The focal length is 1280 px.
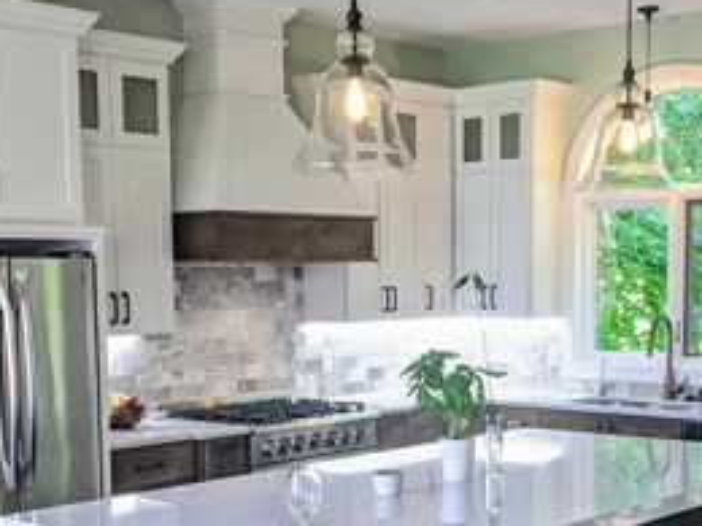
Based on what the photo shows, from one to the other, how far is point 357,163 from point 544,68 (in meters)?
3.93

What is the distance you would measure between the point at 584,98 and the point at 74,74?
305cm

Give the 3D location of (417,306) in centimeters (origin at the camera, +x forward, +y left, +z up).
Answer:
(704, -36, -24)

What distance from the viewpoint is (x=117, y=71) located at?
560 cm

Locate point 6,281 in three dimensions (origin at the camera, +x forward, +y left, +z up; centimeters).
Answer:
(462, 124, -7)

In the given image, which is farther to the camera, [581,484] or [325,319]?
[325,319]

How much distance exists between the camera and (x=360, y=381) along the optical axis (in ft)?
23.3

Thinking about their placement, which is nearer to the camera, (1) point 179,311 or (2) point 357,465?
(2) point 357,465

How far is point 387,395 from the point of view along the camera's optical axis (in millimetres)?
7135

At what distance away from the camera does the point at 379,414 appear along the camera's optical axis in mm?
6321

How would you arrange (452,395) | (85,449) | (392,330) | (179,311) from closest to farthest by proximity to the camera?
(452,395), (85,449), (179,311), (392,330)

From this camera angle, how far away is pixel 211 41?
6.00m

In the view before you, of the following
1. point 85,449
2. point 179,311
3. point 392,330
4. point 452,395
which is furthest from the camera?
point 392,330

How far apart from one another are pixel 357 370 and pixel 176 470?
194cm

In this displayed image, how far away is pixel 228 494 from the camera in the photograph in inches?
146

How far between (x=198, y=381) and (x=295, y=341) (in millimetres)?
709

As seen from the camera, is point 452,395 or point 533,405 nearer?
point 452,395

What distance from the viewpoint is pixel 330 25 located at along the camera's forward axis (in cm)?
682

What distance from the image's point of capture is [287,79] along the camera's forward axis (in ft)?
22.0

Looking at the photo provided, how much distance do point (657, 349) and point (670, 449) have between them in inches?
93.9

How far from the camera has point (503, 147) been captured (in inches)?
279

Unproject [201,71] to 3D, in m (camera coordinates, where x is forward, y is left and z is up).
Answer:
(6.04, 0.69, 0.88)

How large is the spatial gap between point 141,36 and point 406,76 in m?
1.99
